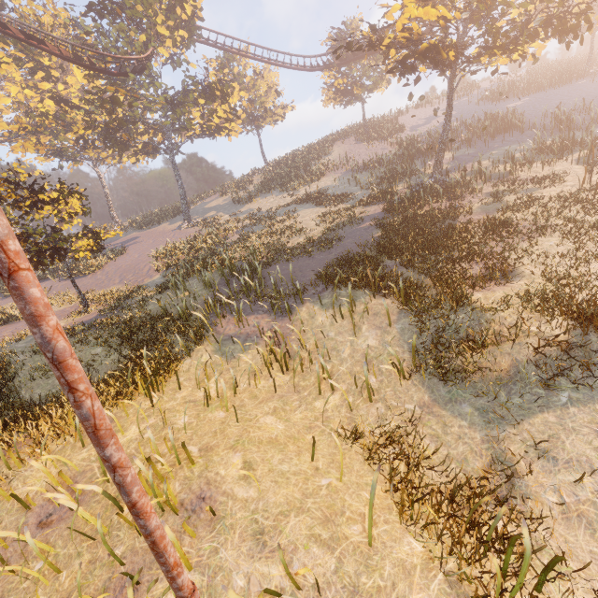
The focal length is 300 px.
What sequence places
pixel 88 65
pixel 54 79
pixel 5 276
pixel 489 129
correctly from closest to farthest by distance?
1. pixel 5 276
2. pixel 88 65
3. pixel 489 129
4. pixel 54 79

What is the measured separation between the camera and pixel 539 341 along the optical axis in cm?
642

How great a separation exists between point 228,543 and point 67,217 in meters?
17.5

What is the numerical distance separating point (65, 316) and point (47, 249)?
3.94 m

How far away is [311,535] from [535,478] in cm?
389

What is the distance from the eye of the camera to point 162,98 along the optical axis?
24562mm

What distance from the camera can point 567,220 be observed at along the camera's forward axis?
11180mm

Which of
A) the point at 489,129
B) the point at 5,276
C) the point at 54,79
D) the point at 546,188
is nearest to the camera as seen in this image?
the point at 5,276

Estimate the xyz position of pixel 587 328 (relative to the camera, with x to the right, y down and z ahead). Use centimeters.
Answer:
(613, 63, 636)

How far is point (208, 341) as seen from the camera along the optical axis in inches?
410

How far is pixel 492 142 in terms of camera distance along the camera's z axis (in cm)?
2353

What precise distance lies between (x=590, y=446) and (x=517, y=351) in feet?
6.55

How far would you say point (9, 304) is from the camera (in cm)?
2173

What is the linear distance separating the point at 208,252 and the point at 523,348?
18.1 meters

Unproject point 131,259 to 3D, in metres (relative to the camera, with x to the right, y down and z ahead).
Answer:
(-13.95, -3.30, 24.88)

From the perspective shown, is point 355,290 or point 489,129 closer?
point 355,290

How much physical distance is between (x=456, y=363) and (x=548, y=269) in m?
5.28

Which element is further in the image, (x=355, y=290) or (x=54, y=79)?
(x=54, y=79)

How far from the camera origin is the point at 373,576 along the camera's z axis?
391 cm

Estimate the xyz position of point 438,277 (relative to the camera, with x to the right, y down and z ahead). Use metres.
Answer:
(4.69, -0.74, 10.03)

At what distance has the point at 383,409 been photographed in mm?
7266

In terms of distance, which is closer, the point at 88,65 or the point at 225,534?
the point at 225,534

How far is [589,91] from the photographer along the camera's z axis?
27234mm
